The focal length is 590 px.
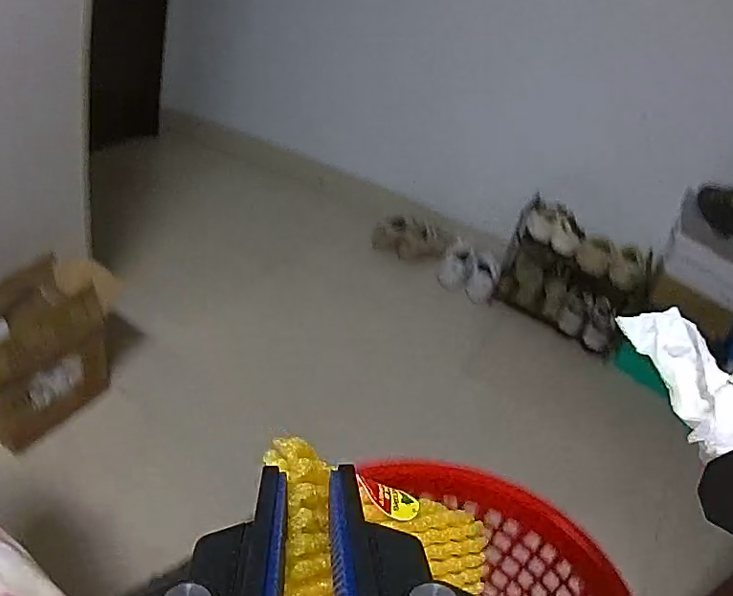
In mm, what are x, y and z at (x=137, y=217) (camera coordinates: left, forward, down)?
(693, 1697, -256)

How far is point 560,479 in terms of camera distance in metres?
1.213

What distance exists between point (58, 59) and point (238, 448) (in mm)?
793

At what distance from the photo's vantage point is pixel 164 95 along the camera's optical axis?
227.1cm

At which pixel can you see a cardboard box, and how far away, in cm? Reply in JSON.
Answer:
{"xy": [39, 341], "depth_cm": 89.3}

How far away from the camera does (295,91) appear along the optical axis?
201.3cm

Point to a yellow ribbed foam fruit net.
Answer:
(312, 595)

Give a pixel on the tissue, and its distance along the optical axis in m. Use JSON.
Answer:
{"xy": [711, 388], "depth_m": 0.130}

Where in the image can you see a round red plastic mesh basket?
[530,568]

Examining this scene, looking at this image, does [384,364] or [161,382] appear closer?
[161,382]

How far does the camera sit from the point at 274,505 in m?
0.101

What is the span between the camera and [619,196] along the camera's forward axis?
1.655 metres

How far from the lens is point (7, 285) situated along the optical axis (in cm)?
93.9

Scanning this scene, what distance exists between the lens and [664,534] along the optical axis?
1138 mm

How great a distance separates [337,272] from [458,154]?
1.879ft

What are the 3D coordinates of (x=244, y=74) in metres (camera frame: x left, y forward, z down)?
(0.438, 2.073, -0.845)

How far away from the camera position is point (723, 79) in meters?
1.352

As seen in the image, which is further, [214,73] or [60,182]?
[214,73]

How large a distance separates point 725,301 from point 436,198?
3.235 feet

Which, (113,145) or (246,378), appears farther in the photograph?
(113,145)

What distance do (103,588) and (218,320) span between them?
727mm
